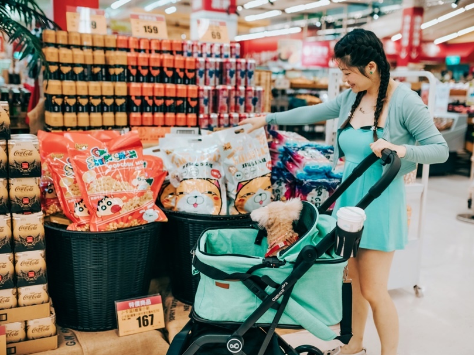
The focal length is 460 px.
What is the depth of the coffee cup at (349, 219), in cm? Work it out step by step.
Opposite edges: (337, 219), (365, 219)
True span ~ 8.8 cm
Span in pixels = 365 - 337 = 28 px
Distance = focal length * true span / span in pixels = 460 * 8.8 / 28 = 144.6 cm
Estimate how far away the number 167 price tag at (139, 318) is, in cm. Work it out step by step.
Opposite edges: (117, 319), (163, 311)
True span ~ 24.0 cm
Span in pixels = sqrt((163 - 117)**2 + (319 - 311)**2) = 47 px
Distance = focal length * true span / span in pixels = 460 * 24.0 / 47 = 234.9 cm
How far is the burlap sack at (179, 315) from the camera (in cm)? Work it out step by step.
Opposite edges: (168, 293), (170, 343)
True span ~ 27.2 cm
Span in pixels = sqrt((170 - 168)**2 + (343 - 293)**2) = 50 px
Distance = focal length * true span / span in pixels = 460 * 27.2 / 50 = 250.2 cm
